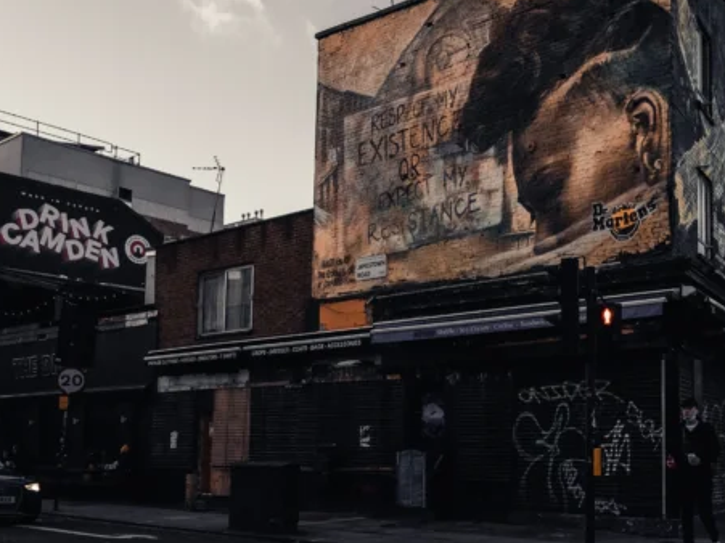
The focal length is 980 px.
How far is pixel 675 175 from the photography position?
656 inches

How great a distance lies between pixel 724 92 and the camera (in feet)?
66.8

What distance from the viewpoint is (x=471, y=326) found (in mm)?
18021

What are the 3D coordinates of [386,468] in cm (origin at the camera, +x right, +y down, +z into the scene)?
(52, 406, 2036)

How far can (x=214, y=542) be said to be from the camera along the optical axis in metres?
15.5

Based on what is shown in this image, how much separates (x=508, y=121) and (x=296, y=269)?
6756 millimetres

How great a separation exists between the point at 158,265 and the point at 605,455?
583 inches

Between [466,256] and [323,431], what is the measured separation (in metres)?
5.25

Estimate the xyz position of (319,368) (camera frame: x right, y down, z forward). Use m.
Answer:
(-0.90, 2.16, 22.22)

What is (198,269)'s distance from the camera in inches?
1032

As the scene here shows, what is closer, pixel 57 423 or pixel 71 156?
pixel 57 423

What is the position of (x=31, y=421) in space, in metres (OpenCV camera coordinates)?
(-10.30, 4.81, 33.52)

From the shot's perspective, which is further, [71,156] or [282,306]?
[71,156]

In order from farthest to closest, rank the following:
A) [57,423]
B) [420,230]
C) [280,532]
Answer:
[57,423]
[420,230]
[280,532]

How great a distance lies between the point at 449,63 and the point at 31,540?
12.1 m

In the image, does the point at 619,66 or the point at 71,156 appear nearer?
the point at 619,66

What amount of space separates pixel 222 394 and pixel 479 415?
8083mm

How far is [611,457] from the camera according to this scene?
16594mm

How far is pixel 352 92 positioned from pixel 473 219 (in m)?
5.05

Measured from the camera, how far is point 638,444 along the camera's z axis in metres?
16.2

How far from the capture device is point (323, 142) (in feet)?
77.0

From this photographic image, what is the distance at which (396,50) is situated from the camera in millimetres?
22217

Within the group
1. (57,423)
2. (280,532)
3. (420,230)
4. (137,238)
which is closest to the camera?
(280,532)
